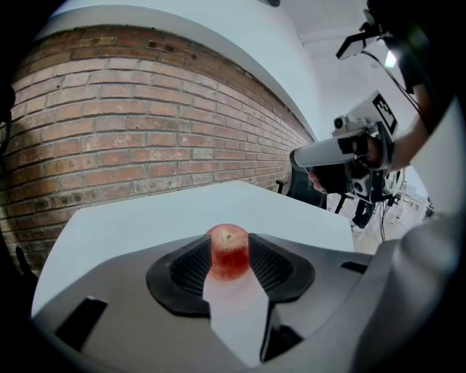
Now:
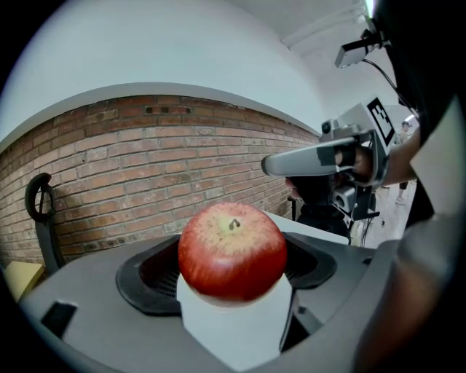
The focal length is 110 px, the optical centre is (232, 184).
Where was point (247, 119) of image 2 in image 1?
[251, 88]
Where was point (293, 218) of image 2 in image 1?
hidden
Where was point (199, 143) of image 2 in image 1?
[198, 91]
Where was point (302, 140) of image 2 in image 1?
[295, 132]
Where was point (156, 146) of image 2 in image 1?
[147, 81]
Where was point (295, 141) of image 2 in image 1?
[289, 130]
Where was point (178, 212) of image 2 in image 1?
[155, 167]
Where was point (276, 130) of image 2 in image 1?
[276, 111]
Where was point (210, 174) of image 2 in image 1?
[202, 130]
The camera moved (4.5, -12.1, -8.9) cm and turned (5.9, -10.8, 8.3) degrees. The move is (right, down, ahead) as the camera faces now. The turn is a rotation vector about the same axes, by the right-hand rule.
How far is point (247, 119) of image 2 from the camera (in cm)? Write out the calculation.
In image 1: (251, 88)
Lens distortion: too large to triangulate
Estimated depth ≈ 68.6 cm
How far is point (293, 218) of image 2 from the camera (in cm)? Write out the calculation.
In image 1: hidden, so can't triangulate
Estimated depth ≈ 101.5 cm
